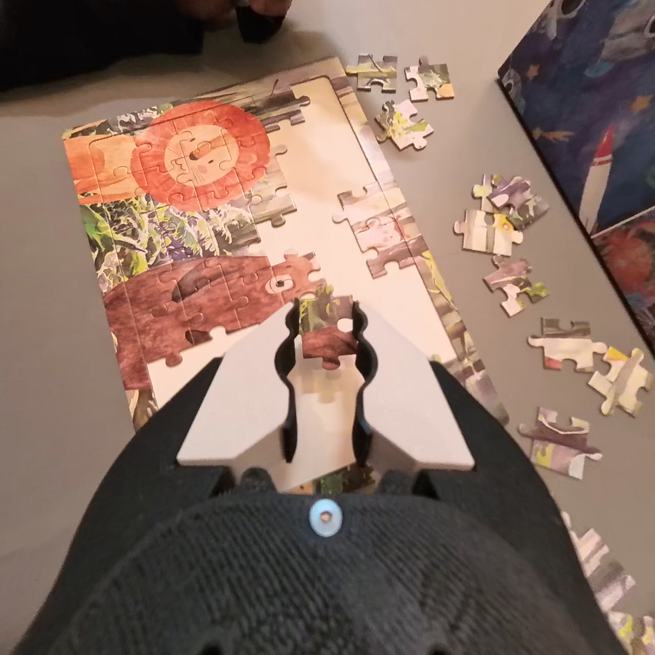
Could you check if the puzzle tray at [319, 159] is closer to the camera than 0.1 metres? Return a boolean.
false
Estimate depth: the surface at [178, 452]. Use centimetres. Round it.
6 centimetres
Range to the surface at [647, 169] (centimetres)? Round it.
16 centimetres
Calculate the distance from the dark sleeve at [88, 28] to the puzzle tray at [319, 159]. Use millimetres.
180 millimetres
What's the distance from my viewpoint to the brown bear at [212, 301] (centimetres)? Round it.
18 centimetres
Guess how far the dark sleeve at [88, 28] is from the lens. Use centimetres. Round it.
19 centimetres
